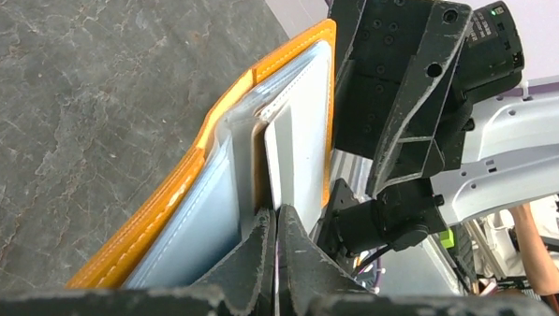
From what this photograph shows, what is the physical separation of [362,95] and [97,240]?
0.202 metres

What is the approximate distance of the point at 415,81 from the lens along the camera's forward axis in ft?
0.704

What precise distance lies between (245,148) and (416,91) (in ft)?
0.409

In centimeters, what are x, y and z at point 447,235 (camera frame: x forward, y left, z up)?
(96.2, -40.2, -18.6)

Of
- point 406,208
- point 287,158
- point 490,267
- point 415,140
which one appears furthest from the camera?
point 490,267

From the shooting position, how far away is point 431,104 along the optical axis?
0.233 meters

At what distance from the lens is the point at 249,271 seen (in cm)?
8.5

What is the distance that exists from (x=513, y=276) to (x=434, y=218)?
119.8cm

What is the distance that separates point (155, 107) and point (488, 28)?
281 millimetres

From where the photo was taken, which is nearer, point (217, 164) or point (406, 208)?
point (217, 164)

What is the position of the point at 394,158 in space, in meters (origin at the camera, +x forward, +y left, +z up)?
(0.217, -0.062, 0.000)

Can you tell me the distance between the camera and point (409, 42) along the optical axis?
236mm

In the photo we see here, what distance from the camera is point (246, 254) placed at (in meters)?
0.095

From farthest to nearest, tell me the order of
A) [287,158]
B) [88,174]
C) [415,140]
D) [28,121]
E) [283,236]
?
[88,174] > [28,121] > [415,140] > [287,158] > [283,236]

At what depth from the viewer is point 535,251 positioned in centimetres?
128.5

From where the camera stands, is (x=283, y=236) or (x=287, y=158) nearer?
(x=283, y=236)

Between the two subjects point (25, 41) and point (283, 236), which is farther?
point (25, 41)

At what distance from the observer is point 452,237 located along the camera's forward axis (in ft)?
3.216

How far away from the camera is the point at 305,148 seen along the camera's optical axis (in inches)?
6.23

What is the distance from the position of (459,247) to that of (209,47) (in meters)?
0.826

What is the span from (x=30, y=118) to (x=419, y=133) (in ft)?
0.829

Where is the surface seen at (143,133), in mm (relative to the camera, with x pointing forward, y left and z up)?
(349, 117, 21)

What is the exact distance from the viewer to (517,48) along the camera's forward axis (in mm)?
288
